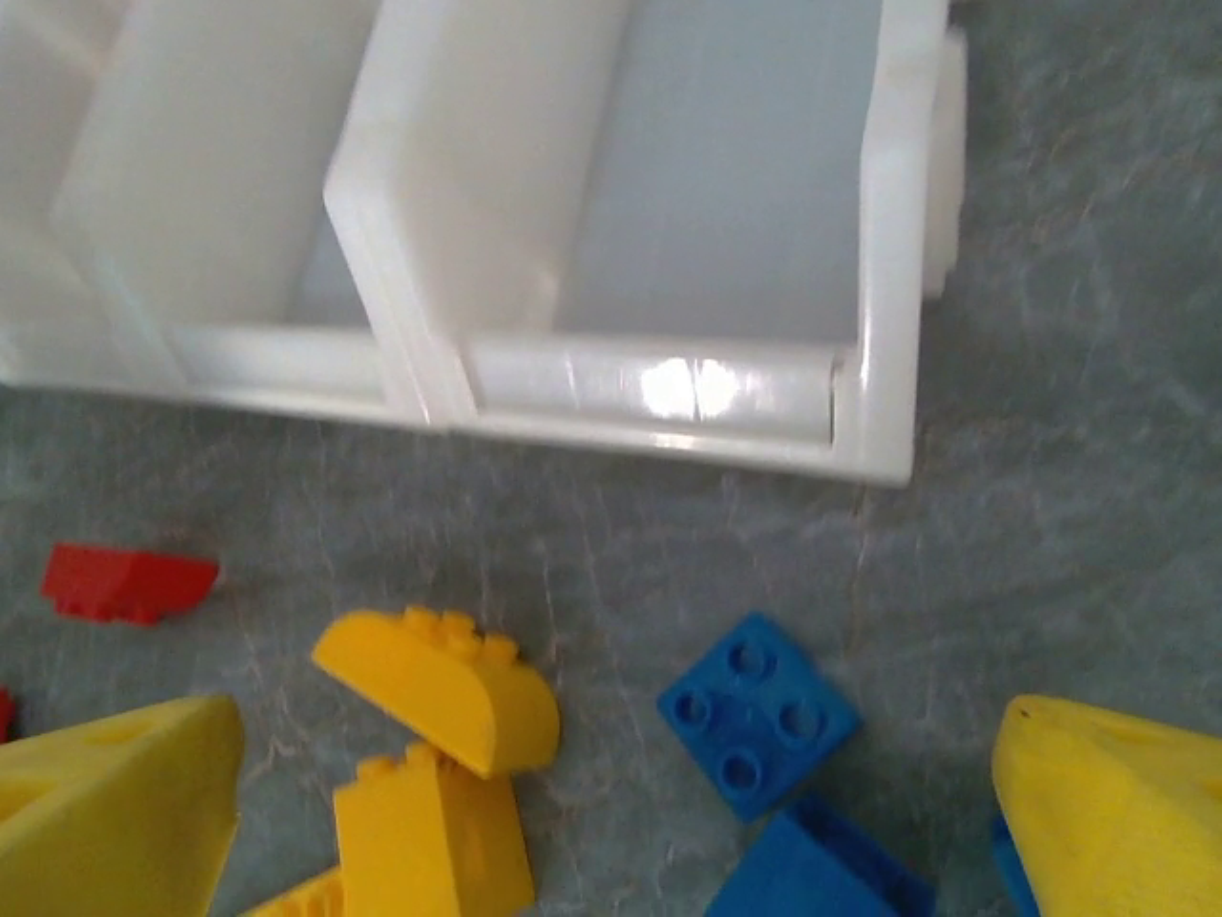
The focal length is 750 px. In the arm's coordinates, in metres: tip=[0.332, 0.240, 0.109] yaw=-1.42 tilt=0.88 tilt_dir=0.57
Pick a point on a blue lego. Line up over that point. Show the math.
Blue lego: at (753, 711)
Going straight down, the gripper lands at: (776, 720)
Offset right in the picture: about -0.005 m
Offset up in the picture: about 0.002 m
Picture right, in the arm's axes = (cos(yaw), sin(yaw)) = (cos(-1.42), sin(-1.42)) = (0.150, -0.989)
Picture up, in the arm's axes = (-sin(yaw), cos(yaw)) = (0.989, 0.150)
Move = offset right * picture right + offset up * picture up = -0.005 * (0.150, -0.989) + 0.002 * (0.989, 0.150) = (0.001, 0.005) m
Target = tip + move = (0.332, 0.240) + (0.001, 0.005) = (0.333, 0.245) m
Length of the move = sqrt(0.001^2 + 0.005^2) = 0.005 m
Lined up before the move (within 0.02 m)? 0.005 < 0.02, so yes
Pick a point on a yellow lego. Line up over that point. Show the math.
Yellow lego: at (451, 682)
Going straight down, the gripper lands at: (776, 720)
Offset right in the picture: about -0.075 m
Offset up in the picture: about 0.008 m
Picture right, in the arm's axes = (cos(yaw), sin(yaw)) = (cos(-1.42), sin(-1.42)) = (0.150, -0.989)
Picture up, in the arm's axes = (-sin(yaw), cos(yaw)) = (0.989, 0.150)
Move = offset right * picture right + offset up * picture up = -0.075 * (0.150, -0.989) + 0.008 * (0.989, 0.150) = (-0.003, 0.075) m
Target = tip + move = (0.332, 0.240) + (-0.003, 0.075) = (0.329, 0.315) m
Length of the move = sqrt((-0.003)^2 + 0.075^2) = 0.075 m
Lined up before the move (within 0.02 m)? 0.075 >= 0.02, so no
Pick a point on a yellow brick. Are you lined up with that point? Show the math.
Yellow brick: at (430, 831)
Going straight down, the gripper lands at: (776, 720)
Offset right in the picture: about -0.079 m
Offset up in the picture: about -0.024 m
Picture right, in the arm's axes = (cos(yaw), sin(yaw)) = (cos(-1.42), sin(-1.42)) = (0.150, -0.989)
Picture up, in the arm's axes = (-sin(yaw), cos(yaw)) = (0.989, 0.150)
Move = offset right * picture right + offset up * picture up = -0.079 * (0.150, -0.989) + (-0.024) * (0.989, 0.150) = (-0.036, 0.075) m
Target = tip + move = (0.332, 0.240) + (-0.036, 0.075) = (0.296, 0.315) m
Length of the move = sqrt((-0.036)^2 + 0.075^2) = 0.083 m
Lined up (within 0.02 m)? 0.083 >= 0.02, so no
